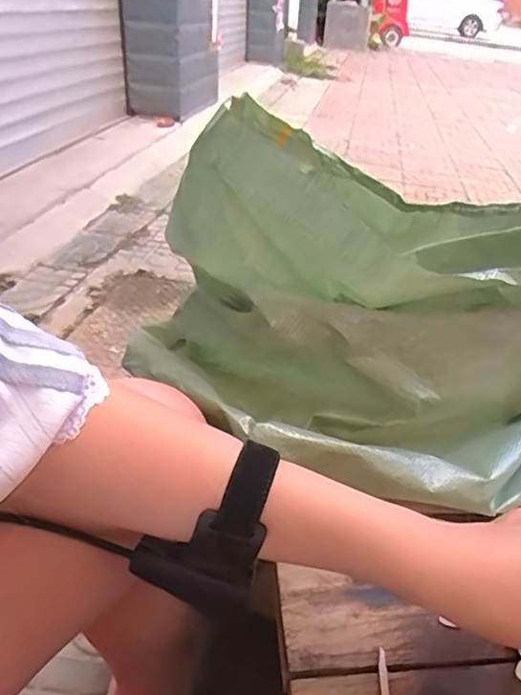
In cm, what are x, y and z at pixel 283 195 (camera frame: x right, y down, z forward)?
(1.8, -10.7, 43.0)

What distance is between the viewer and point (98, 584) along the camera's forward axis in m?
0.343

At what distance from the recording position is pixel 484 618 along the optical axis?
0.875ft

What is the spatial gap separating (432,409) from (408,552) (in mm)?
181

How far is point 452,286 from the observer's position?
0.401 m

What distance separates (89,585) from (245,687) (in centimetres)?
46.9

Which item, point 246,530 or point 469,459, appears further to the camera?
point 469,459

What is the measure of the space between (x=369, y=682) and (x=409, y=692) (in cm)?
2.5

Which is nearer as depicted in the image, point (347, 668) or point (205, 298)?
point (347, 668)

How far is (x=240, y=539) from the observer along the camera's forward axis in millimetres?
283

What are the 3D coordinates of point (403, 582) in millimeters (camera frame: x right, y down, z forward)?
(74, 121, 280)

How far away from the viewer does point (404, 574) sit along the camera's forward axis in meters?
0.280

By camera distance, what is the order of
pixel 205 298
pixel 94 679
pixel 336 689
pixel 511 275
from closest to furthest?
pixel 336 689 → pixel 511 275 → pixel 205 298 → pixel 94 679

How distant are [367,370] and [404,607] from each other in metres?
0.173

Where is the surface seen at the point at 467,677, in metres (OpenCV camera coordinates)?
(0.127, 0.201, 0.320)

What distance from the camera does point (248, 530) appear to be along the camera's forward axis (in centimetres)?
28.4

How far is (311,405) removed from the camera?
47.8 cm

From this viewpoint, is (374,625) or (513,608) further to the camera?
(374,625)

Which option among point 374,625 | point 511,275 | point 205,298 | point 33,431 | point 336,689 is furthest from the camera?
point 205,298

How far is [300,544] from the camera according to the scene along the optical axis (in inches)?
11.36

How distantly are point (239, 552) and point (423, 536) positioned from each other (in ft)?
0.320

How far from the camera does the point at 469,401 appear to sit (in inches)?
17.78

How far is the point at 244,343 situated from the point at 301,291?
0.064 metres
